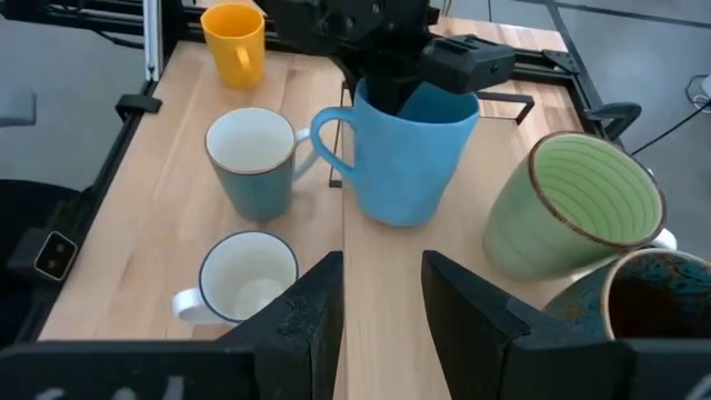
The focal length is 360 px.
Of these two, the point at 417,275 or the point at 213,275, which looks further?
the point at 213,275

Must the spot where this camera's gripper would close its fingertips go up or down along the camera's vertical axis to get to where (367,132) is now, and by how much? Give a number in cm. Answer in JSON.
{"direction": "up", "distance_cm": 6.7}

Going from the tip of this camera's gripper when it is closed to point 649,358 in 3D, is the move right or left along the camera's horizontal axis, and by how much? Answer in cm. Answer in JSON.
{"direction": "right", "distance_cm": 1.8}

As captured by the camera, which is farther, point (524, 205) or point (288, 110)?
point (288, 110)

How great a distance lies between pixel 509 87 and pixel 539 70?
7.0cm

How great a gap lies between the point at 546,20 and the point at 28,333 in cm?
305.2

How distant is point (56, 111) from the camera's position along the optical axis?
5.144ft

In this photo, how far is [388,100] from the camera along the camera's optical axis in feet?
0.833

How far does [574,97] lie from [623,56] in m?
2.340

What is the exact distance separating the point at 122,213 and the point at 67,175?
1295mm

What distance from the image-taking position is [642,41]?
249.5cm

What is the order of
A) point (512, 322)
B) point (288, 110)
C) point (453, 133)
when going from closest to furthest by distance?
point (512, 322)
point (453, 133)
point (288, 110)

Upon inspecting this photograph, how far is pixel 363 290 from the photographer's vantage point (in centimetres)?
27.8

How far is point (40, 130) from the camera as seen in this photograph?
150.9 centimetres

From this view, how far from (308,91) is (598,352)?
598 millimetres

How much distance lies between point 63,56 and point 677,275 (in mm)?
2342

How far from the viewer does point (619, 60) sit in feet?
7.680

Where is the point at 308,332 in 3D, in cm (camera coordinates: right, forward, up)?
(-0.8, 6.0, -2.2)

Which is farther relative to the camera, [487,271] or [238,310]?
[238,310]

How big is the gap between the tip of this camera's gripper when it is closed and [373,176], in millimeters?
166

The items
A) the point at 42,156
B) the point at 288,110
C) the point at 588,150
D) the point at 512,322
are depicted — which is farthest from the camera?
the point at 42,156

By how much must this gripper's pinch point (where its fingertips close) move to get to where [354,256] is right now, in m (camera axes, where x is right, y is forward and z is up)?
(-0.010, 0.184, -0.024)

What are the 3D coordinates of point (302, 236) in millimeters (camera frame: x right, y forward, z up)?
(-65, 459, -42)

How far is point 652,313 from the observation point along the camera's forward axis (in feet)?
0.752

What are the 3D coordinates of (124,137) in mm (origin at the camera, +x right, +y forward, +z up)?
(-322, 505, 92)

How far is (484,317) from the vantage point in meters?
0.066

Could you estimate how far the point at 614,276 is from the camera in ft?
0.668
